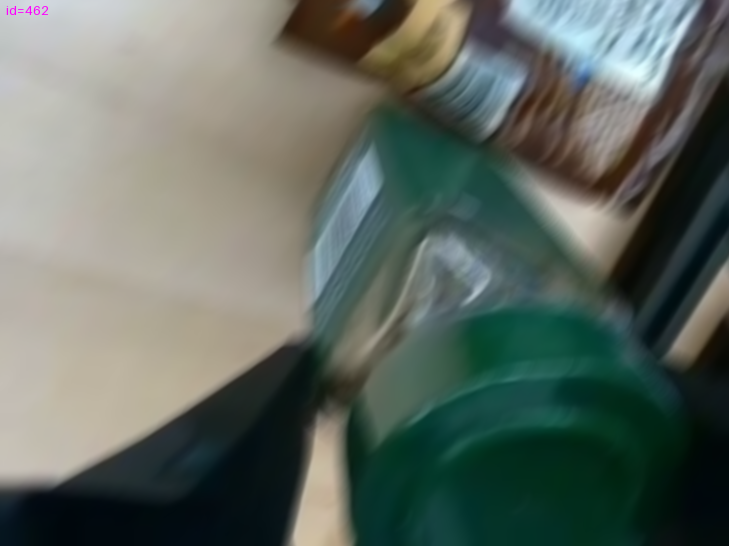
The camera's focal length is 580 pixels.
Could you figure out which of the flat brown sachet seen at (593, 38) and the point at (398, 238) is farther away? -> the flat brown sachet seen at (593, 38)
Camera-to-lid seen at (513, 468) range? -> approx. 2.6 in
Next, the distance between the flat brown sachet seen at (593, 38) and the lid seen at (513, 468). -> approx. 5.0 in
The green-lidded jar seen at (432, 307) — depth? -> approx. 3.2 in
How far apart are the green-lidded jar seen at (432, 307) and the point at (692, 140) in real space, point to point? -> approx. 5.4 in
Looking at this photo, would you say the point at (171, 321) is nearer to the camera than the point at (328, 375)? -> no
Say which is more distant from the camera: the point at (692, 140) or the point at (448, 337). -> the point at (692, 140)
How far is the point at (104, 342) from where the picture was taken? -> approx. 6.8 in
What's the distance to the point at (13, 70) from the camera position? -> approx. 5.5 in
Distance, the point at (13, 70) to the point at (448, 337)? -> approx. 5.1 in
